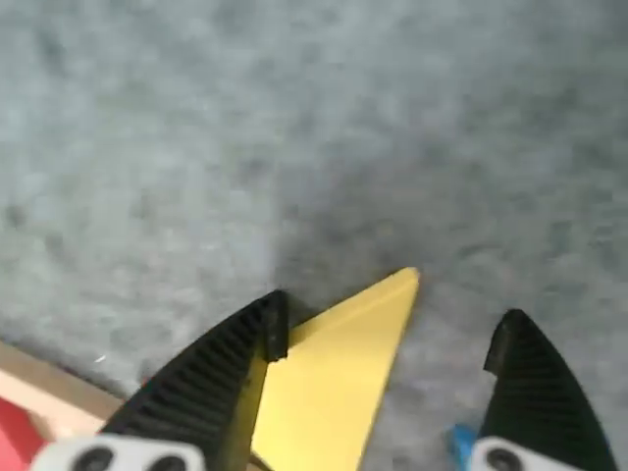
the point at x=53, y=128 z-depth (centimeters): 10
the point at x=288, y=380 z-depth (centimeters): 12
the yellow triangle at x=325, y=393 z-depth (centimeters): 12
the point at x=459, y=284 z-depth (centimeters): 11
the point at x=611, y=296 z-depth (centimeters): 11
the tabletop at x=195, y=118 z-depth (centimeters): 10
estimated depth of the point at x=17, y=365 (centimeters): 12
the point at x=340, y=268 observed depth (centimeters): 11
